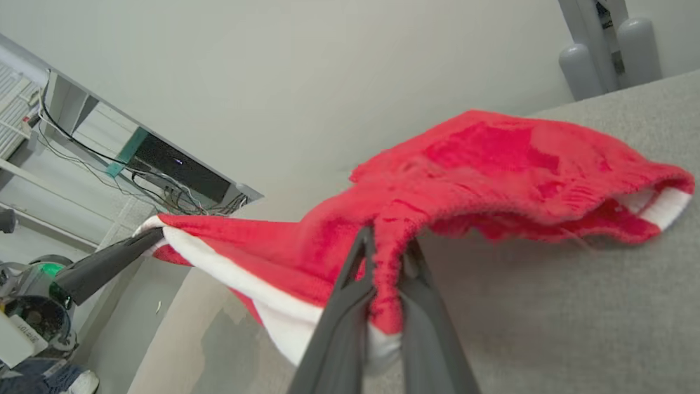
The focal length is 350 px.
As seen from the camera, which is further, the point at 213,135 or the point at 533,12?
the point at 213,135

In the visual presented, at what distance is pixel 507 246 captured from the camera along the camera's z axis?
0.671 ft

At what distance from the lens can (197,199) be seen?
170.7cm

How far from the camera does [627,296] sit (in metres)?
0.146

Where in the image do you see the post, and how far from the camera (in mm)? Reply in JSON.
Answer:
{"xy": [591, 50], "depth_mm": 433}

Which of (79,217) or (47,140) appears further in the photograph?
(79,217)

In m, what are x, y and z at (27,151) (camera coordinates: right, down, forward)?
(-1.844, -0.261, 2.080)

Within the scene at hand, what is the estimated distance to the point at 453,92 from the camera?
1.867ft

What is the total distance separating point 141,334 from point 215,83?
4.769 feet

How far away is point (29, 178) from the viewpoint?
2.050 meters

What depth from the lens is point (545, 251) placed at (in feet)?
0.609

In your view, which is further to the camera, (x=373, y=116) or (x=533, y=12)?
(x=373, y=116)

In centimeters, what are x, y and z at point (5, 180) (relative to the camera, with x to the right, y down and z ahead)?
(-191.1, -8.9, 201.2)

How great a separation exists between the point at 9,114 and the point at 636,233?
2819 mm

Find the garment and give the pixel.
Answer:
(493, 169)

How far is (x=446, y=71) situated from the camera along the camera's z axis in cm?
53.8

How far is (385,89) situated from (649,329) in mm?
544

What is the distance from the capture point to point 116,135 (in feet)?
6.787

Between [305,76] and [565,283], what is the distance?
22.94 inches
